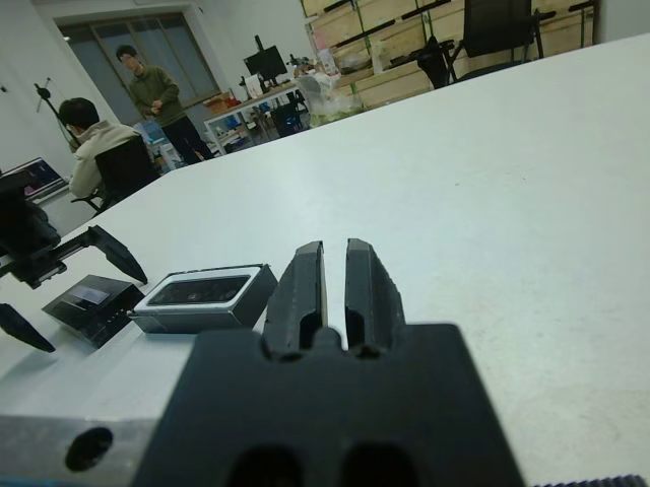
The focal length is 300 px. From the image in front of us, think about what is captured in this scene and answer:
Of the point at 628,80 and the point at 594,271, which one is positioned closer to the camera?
the point at 594,271

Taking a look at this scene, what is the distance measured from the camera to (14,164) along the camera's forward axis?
253.4 cm

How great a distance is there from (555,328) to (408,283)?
0.076 metres

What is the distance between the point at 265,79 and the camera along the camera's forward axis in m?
3.422

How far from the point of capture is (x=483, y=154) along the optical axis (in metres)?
0.290

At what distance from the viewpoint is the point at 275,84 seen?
11.244 ft

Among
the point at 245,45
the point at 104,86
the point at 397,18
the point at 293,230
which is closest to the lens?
the point at 293,230

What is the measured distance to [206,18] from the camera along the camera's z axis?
405.3cm

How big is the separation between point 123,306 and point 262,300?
140 millimetres

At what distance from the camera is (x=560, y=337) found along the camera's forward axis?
0.127 meters

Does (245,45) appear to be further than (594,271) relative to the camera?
Yes

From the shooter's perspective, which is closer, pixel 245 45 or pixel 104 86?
pixel 104 86

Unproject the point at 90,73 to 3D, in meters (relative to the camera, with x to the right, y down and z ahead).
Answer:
(-2.711, -2.071, 3.253)

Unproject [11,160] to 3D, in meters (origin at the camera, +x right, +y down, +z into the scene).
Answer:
(-2.825, -0.868, 2.519)

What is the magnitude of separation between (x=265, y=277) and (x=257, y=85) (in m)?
3.710

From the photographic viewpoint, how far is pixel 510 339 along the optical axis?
134mm

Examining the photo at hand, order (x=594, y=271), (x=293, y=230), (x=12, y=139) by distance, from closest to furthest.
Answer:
(x=594, y=271)
(x=293, y=230)
(x=12, y=139)

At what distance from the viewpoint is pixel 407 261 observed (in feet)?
0.664

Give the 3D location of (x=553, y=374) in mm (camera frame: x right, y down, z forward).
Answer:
(85, 45, 117)

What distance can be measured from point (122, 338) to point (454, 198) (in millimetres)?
293

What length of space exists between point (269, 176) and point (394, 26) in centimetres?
239.6

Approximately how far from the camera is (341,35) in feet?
7.941

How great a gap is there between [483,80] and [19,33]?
13.715 ft
